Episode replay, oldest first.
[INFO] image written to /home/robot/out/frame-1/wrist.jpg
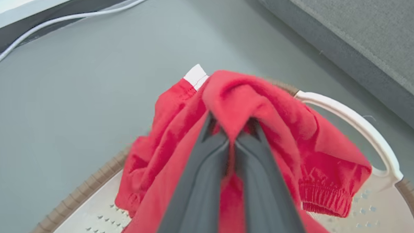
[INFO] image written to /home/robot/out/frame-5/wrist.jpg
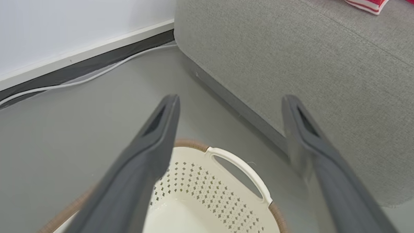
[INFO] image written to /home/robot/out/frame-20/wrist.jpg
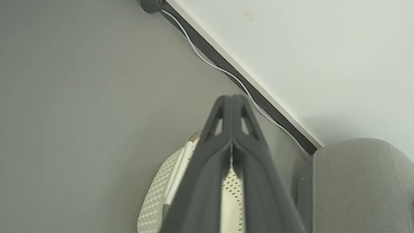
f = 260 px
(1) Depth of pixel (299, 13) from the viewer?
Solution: approximately 57.3 cm
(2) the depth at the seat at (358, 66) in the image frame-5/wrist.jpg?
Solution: approximately 29.4 cm
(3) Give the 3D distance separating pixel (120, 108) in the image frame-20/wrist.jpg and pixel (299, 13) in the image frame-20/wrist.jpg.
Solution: approximately 45.3 cm
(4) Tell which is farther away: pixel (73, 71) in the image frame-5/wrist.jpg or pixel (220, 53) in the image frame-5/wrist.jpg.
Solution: pixel (73, 71) in the image frame-5/wrist.jpg
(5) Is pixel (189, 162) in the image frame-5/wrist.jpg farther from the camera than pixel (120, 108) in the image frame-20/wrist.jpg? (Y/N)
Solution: N
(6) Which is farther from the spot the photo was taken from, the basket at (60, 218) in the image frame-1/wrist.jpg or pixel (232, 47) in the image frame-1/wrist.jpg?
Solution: pixel (232, 47) in the image frame-1/wrist.jpg
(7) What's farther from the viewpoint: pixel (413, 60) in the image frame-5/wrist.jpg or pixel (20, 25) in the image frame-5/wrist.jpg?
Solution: pixel (20, 25) in the image frame-5/wrist.jpg
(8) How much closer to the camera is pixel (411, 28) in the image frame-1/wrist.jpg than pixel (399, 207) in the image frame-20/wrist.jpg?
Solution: 27.0 cm
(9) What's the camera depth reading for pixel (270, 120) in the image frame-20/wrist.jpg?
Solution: approximately 81.6 cm
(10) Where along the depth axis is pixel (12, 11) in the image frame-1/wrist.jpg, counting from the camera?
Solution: approximately 34.0 cm
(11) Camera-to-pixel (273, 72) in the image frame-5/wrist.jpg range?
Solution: approximately 37.1 cm
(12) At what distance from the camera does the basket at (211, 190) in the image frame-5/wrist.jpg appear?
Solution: approximately 39.3 cm
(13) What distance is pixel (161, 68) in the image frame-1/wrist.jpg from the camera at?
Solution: approximately 37.8 cm
